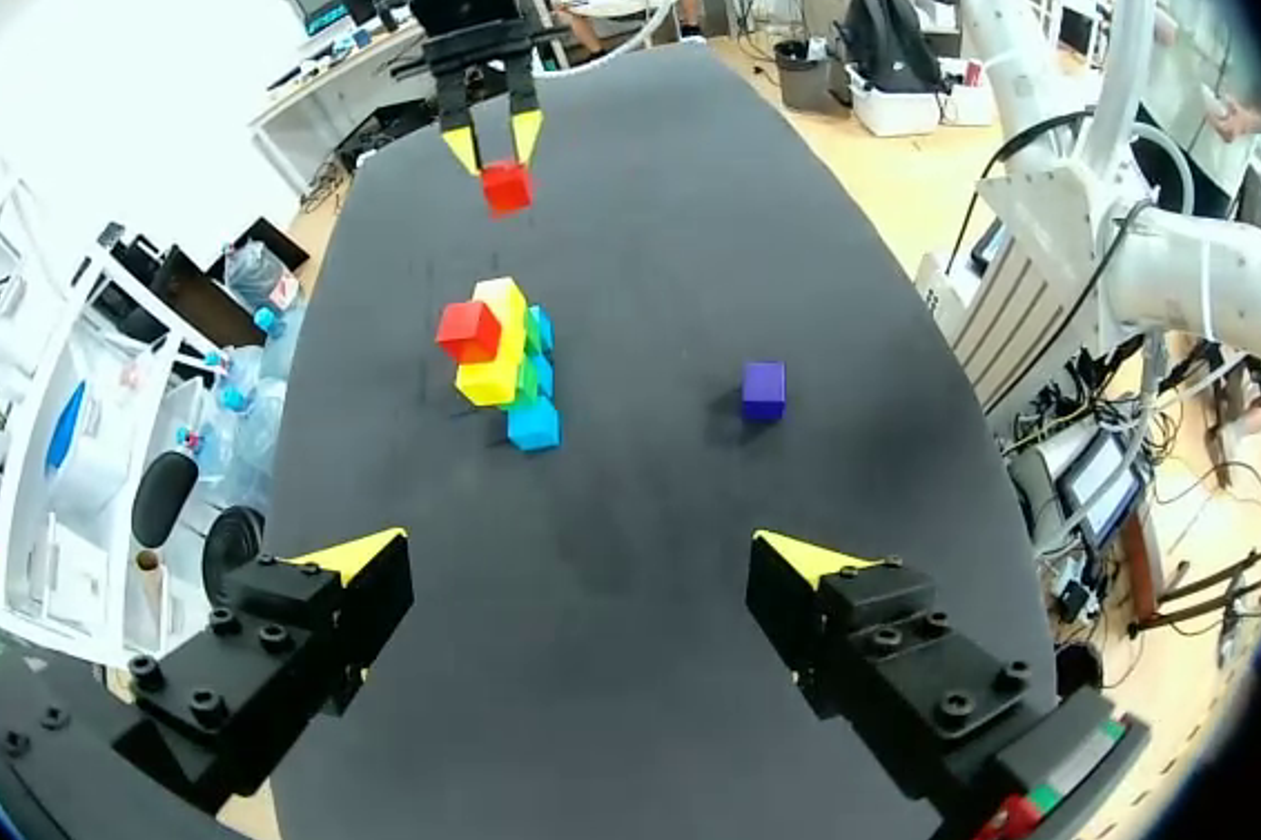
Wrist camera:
[request] In a left-right mirrored copy of the photo, which side of the red cube at (468, 333) is the purple cube at (765, 379) on, left or right? Return JSON.
[reply] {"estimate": "left"}
[request] If you're looking at the purple cube at (765, 379) in the image and want to look at the red cube at (468, 333) next, which way do you shift your gaze, left or right? Return JSON.
[reply] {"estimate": "left"}
